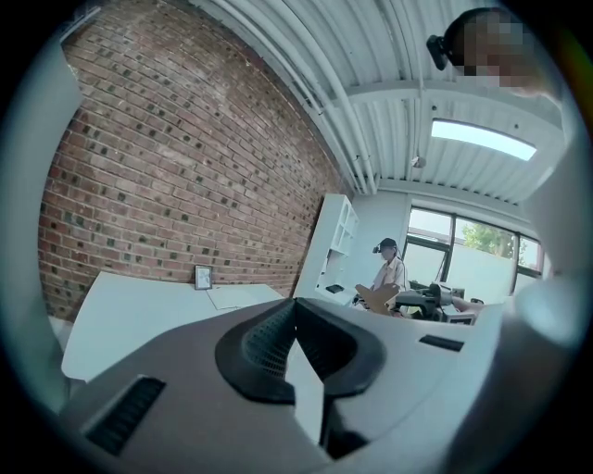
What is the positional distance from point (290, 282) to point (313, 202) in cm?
100.9

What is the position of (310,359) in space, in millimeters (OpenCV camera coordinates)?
(12, 96, 86)

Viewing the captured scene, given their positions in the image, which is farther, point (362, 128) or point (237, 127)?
point (362, 128)

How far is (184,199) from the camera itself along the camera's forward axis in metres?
0.654

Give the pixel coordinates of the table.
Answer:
(129, 315)

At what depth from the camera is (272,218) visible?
120.0 cm

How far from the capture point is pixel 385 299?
245 millimetres

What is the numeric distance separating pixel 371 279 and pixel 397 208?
1.405 m

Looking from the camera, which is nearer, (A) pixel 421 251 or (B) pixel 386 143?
(B) pixel 386 143

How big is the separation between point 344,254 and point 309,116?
1870 mm

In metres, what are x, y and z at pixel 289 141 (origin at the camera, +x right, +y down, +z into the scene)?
(-0.053, -0.841, 1.124)

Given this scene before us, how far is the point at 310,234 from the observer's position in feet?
5.680

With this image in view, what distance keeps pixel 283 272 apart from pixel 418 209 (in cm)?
292.5

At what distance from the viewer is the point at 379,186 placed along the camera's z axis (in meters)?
2.409

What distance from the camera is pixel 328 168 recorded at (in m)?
1.736

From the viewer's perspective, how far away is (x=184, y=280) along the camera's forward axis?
2.394 ft

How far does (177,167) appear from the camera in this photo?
57.5 cm

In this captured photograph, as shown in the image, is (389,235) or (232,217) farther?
(389,235)
